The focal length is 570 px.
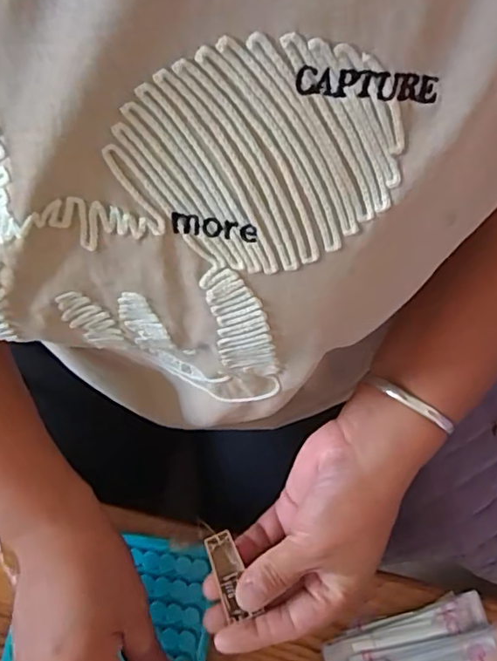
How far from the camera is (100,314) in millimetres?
242

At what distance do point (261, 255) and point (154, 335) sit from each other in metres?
0.070

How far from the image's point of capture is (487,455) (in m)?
0.530

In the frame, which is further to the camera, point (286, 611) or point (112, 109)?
point (286, 611)

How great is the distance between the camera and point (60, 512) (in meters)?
0.332

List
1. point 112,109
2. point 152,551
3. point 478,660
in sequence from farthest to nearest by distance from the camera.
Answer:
point 152,551 > point 478,660 > point 112,109

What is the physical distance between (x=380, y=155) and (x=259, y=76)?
42mm

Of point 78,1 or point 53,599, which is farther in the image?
point 53,599

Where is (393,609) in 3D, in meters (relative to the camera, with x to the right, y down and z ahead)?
(0.105, 0.202, 0.400)

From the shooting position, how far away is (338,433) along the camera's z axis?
326 millimetres

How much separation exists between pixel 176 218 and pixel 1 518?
22.0 centimetres

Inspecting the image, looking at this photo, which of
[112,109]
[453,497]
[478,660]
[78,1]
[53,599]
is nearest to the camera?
[78,1]

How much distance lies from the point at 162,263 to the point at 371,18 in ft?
0.346

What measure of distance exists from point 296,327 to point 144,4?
0.120 meters

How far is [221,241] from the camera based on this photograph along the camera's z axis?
7.94 inches

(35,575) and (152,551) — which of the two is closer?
(35,575)

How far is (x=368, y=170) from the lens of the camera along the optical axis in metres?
0.176

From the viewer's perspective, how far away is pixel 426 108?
16.1 cm

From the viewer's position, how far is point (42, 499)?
332 mm

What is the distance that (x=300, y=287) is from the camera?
0.682 feet

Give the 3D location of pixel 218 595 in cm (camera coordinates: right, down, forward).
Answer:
(-1.6, 15.4, 33.2)

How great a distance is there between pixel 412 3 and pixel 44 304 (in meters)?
0.170

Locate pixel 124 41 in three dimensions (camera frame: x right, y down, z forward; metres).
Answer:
(-0.032, -0.075, 0.155)
